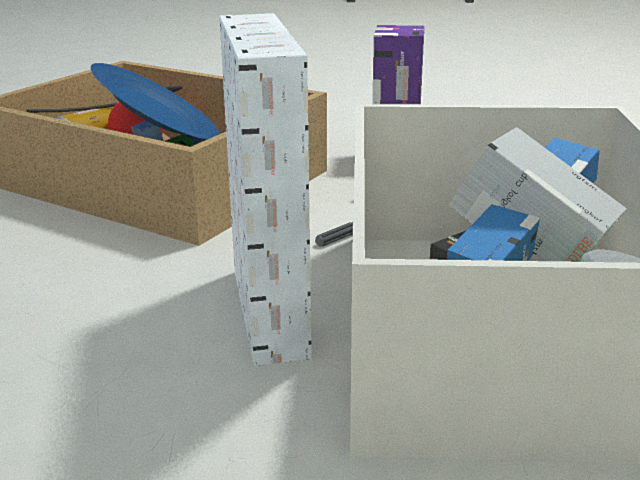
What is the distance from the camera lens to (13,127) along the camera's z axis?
42.68 inches

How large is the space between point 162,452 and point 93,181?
1.630 feet

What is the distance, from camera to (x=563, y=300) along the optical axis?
56.4 centimetres

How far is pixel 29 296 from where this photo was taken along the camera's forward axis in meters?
0.868

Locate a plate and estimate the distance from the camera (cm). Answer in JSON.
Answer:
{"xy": [154, 102], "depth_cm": 114.5}

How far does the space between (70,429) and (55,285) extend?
0.863 feet

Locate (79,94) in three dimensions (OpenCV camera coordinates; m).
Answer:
(-0.379, -0.229, 1.267)

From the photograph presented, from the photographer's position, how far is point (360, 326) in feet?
1.908

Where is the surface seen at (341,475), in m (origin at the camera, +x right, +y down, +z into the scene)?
(0.016, 0.180, 0.614)

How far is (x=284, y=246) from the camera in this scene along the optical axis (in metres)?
0.699

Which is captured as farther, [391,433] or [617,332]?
[391,433]

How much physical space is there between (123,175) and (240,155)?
37.0 cm

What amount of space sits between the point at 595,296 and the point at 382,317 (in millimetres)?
149

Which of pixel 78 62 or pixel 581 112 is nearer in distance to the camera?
pixel 581 112

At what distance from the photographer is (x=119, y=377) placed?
73.2cm

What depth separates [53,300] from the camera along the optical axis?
86.0 cm

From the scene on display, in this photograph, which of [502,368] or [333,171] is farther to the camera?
[333,171]

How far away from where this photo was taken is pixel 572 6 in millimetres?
2499
